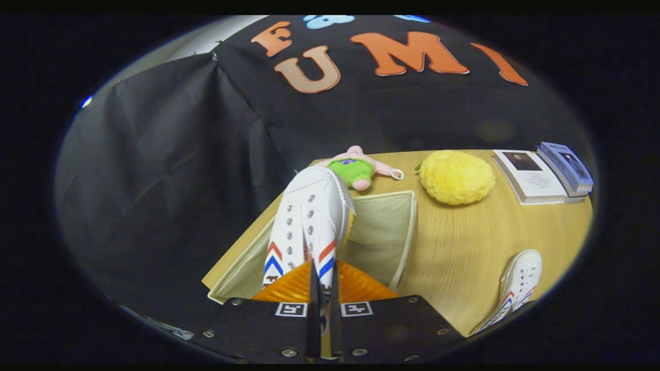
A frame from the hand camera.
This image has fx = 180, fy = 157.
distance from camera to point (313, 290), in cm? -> 9.1 cm.
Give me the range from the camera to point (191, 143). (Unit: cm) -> 52.8 cm.
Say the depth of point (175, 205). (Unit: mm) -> 483 mm.
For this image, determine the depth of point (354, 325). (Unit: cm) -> 5.6 cm.
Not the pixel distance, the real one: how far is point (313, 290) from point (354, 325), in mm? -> 41 mm.
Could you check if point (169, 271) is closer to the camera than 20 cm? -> No.
